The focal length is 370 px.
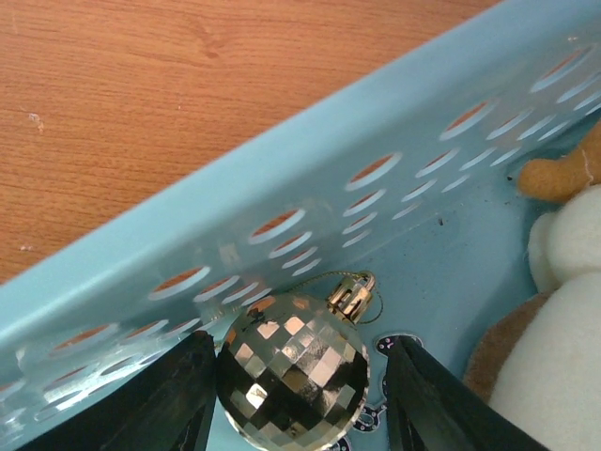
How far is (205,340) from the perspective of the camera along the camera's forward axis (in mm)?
88

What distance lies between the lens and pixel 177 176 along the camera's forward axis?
0.124 meters

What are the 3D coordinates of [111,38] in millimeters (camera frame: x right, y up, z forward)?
(-70, 69, 135)

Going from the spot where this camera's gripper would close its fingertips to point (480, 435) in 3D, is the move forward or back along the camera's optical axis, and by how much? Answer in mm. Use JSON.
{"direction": "back", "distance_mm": 43}

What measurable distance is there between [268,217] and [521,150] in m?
0.088

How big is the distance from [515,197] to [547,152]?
0.016 m

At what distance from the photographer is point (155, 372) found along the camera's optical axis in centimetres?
6.8

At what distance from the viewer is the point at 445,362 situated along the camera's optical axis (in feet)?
0.353

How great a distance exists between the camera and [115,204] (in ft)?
0.407

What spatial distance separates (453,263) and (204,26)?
11.9 cm

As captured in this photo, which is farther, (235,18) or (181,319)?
(235,18)

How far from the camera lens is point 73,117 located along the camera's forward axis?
5.16 inches

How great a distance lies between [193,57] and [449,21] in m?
0.091

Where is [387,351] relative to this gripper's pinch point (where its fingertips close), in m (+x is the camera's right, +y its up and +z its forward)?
(0.025, -0.006, 0.014)

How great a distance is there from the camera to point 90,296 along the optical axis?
0.133ft

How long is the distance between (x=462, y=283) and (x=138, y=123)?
0.394ft

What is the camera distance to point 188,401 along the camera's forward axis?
0.079 metres

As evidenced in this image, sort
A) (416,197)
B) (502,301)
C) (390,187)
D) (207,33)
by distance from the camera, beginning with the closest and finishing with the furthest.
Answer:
(390,187), (416,197), (502,301), (207,33)

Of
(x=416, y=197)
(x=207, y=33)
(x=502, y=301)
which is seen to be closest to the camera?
(x=416, y=197)

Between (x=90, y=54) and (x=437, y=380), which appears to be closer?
(x=437, y=380)

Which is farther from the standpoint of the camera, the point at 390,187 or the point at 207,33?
the point at 207,33

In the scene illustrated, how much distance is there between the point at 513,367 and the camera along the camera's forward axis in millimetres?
93

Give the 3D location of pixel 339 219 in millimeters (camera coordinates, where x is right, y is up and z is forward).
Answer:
(7, 1, 67)

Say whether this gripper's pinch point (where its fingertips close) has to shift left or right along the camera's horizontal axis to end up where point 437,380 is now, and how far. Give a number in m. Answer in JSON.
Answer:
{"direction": "right", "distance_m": 0.024}

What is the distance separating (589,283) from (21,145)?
184 millimetres

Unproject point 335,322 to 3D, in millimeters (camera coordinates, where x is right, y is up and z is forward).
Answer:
(9, -24, 90)

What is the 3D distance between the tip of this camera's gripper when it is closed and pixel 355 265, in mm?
32
